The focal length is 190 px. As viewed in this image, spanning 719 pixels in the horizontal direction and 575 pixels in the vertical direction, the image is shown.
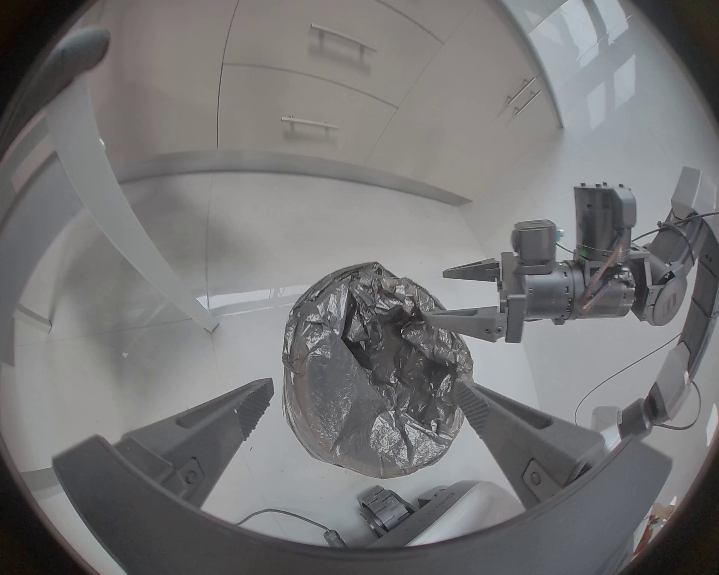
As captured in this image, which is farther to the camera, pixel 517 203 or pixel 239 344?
pixel 517 203

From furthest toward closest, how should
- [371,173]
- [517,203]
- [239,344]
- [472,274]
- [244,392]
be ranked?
[517,203] > [371,173] > [239,344] > [472,274] > [244,392]

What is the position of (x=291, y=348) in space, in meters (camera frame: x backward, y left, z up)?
(-0.174, 0.064, -0.057)

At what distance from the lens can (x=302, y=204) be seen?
1.848 feet

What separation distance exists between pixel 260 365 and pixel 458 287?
0.758 metres

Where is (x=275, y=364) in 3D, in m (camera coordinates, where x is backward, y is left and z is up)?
(-0.367, 0.173, -0.157)

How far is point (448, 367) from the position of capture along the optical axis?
0.237 meters

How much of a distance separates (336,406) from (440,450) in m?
0.117

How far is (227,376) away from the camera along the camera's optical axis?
0.313m

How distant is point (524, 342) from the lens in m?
0.869

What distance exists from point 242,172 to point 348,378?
68.1 cm

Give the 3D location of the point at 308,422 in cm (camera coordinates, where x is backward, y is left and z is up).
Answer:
(-14.7, 4.5, -12.0)

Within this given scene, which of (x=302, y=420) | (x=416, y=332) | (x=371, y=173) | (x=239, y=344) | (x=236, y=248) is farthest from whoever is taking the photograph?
(x=371, y=173)

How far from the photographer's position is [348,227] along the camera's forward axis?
1.994ft

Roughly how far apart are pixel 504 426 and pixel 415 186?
0.992m

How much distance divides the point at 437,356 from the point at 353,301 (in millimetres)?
146

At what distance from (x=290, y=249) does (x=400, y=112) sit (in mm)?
504

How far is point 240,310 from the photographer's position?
375mm

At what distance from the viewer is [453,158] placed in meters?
0.653

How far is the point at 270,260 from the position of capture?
1.475 feet

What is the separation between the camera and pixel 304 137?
0.439 metres

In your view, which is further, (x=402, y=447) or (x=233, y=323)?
(x=233, y=323)

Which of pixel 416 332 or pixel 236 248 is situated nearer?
pixel 416 332
